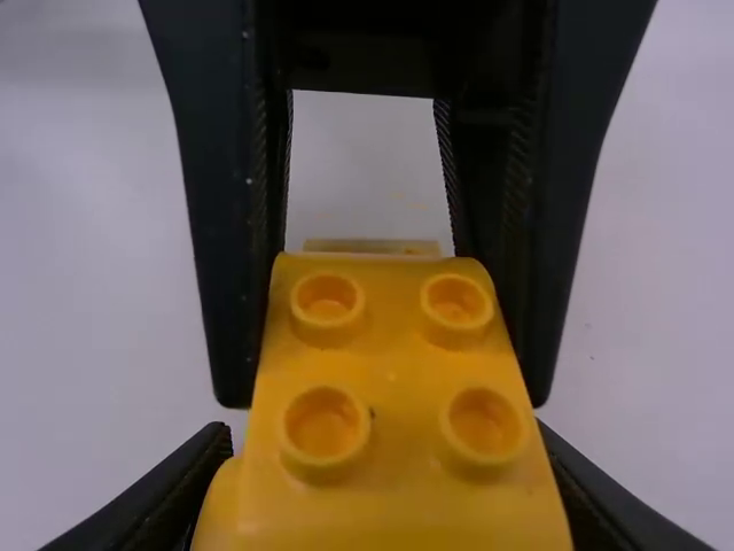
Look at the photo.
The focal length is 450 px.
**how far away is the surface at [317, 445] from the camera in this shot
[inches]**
2.1

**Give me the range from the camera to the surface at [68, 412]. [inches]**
4.5

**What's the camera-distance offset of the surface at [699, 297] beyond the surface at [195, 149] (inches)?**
3.6

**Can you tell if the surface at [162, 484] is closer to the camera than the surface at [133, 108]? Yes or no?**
Yes

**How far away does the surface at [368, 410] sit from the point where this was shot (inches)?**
2.2

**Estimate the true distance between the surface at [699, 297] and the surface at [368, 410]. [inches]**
5.5

